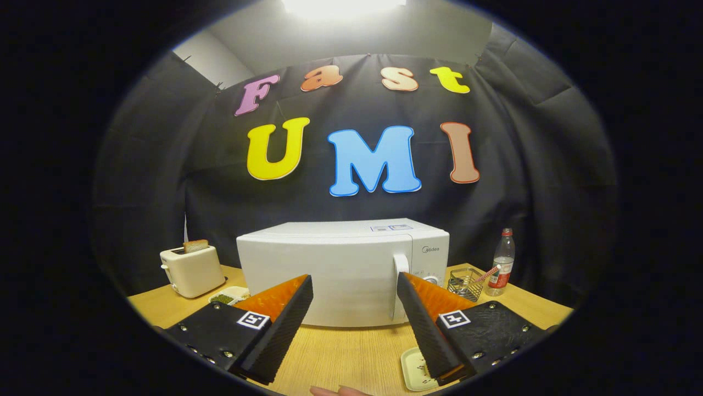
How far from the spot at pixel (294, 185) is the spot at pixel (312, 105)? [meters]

0.435 m or so.

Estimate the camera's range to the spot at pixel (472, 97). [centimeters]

Maybe 62.4 cm.

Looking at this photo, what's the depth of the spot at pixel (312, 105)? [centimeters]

I'd say 68.9 cm.

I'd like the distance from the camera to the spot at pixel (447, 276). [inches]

I'd estimate 19.7 in.

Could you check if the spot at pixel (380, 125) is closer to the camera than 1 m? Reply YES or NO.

YES

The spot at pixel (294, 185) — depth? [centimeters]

About 66.5 cm from the camera.

